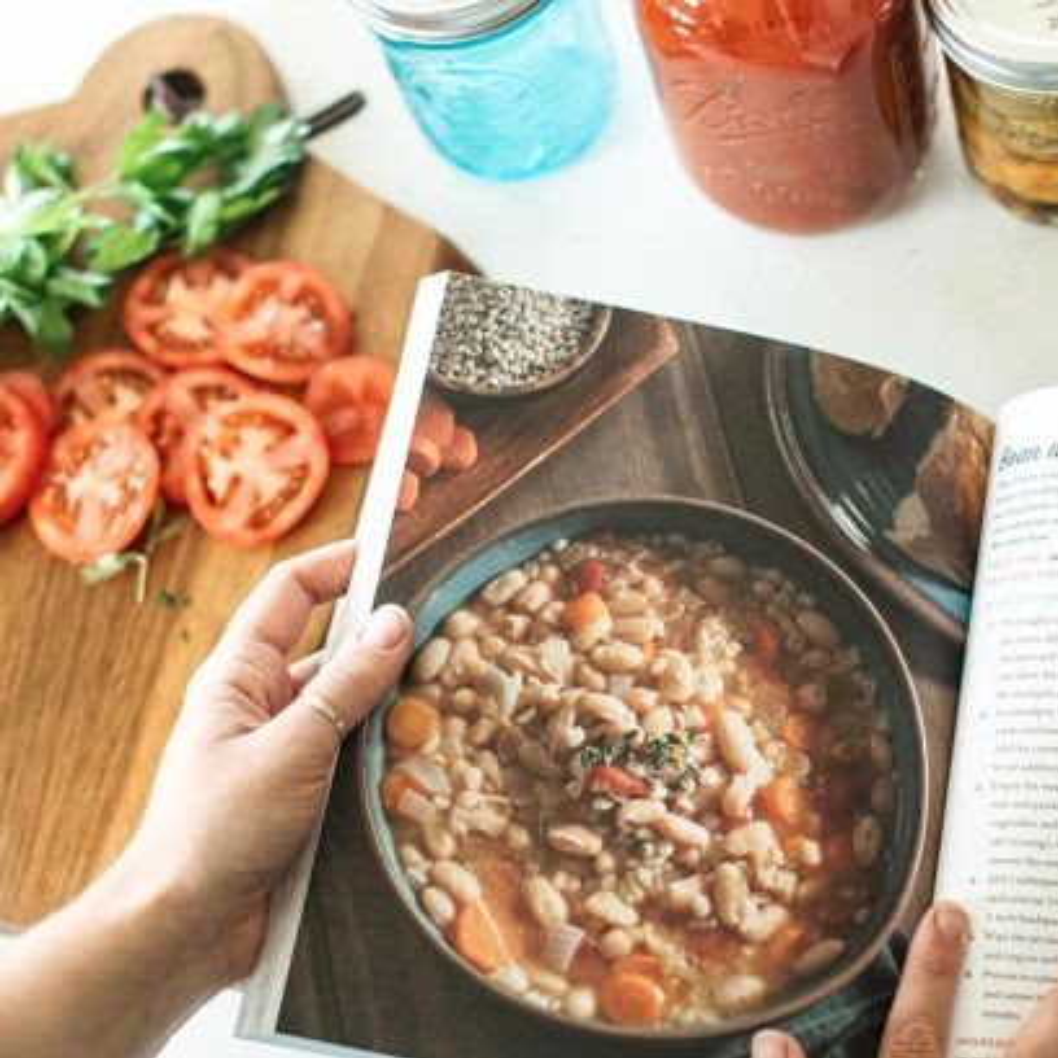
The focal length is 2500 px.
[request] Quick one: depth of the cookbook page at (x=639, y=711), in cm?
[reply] 82.6 cm
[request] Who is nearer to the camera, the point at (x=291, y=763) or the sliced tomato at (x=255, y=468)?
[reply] The point at (x=291, y=763)
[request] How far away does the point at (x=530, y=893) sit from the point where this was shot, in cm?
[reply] 81.2 cm
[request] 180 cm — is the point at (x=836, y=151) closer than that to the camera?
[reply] Yep
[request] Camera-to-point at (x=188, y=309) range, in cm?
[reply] 96.9 cm
